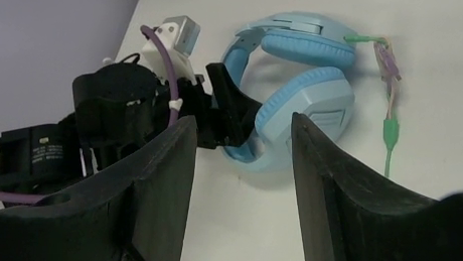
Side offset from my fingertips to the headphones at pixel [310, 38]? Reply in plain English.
Something like 6.1 cm right.
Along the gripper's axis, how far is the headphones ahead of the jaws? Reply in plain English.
About 21.0 cm, forward only.
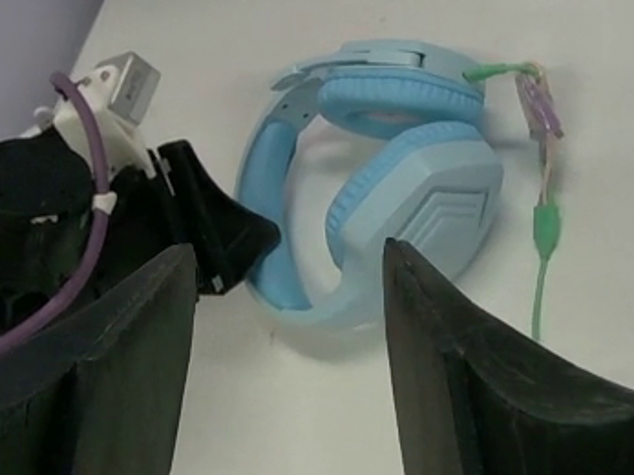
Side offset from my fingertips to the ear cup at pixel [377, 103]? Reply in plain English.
Something like 4.4 cm right.
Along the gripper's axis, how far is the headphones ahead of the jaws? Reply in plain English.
About 15.0 cm, forward only.
